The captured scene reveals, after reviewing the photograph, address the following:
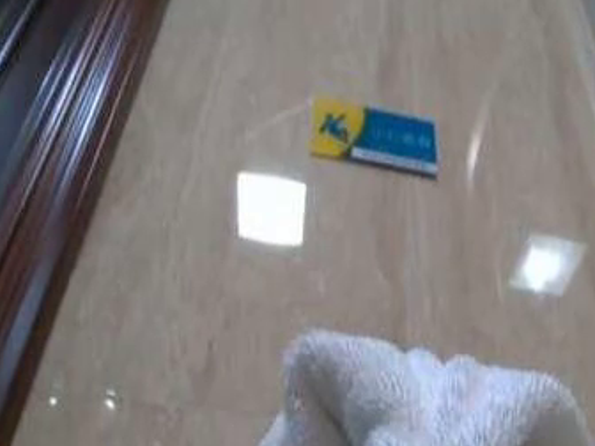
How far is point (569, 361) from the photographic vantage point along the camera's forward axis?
0.418 m

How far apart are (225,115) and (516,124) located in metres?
0.289

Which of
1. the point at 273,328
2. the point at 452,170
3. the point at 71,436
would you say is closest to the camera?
the point at 71,436

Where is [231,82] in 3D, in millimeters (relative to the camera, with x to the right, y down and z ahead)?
(-59, -98, 564)

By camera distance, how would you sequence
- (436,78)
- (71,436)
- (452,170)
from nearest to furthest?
(71,436) → (452,170) → (436,78)

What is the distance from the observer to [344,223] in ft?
1.582

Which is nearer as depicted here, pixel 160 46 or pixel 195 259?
pixel 195 259

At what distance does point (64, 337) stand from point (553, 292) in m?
0.370

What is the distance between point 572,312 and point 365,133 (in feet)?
0.732

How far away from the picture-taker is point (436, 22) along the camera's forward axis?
0.659m

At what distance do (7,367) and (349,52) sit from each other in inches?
15.11

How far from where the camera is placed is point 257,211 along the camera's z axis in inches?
18.95

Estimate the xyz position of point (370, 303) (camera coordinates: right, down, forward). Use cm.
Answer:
(5.7, 4.6, 44.0)

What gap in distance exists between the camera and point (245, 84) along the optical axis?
1.851 ft

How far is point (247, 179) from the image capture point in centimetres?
49.9

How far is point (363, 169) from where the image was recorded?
0.519 metres

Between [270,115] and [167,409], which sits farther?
[270,115]

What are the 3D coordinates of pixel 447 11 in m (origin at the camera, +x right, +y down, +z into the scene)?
(0.178, -0.188, 0.675)

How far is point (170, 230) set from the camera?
1.519 feet

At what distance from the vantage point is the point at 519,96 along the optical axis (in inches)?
23.70

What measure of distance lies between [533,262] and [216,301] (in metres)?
0.265

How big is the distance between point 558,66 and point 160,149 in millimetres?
445

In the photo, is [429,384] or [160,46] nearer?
[429,384]
